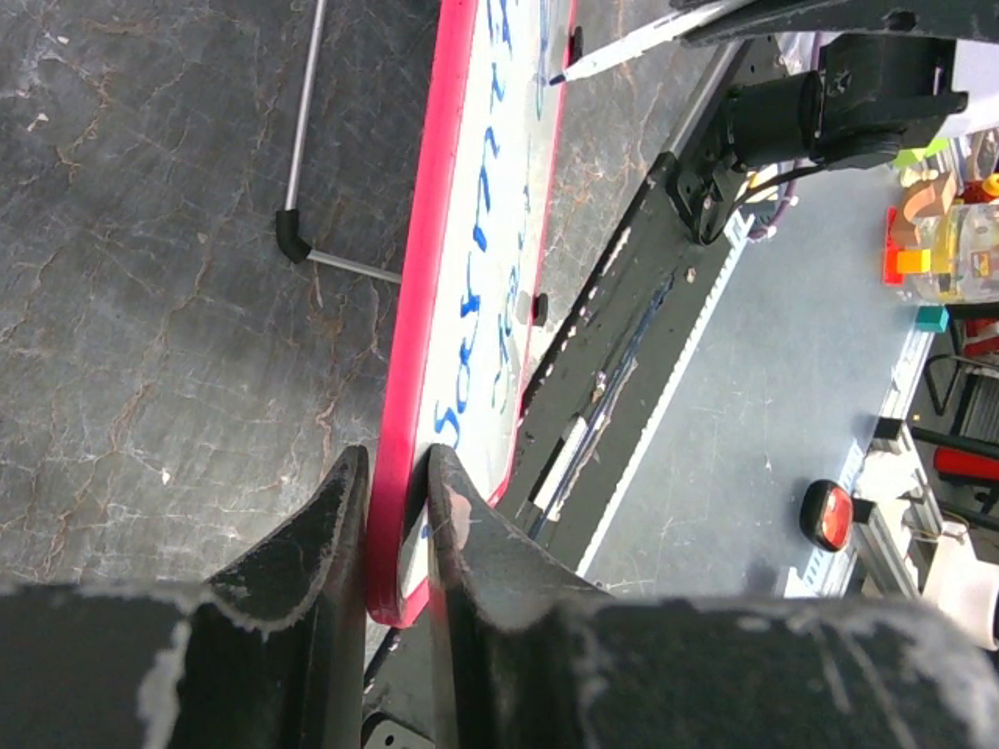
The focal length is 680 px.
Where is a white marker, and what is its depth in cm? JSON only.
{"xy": [612, 50], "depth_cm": 28.2}
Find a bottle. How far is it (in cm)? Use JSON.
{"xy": [990, 242], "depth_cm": 75.5}
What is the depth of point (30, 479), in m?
0.263
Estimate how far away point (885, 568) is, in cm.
79.3
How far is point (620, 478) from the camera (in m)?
0.492
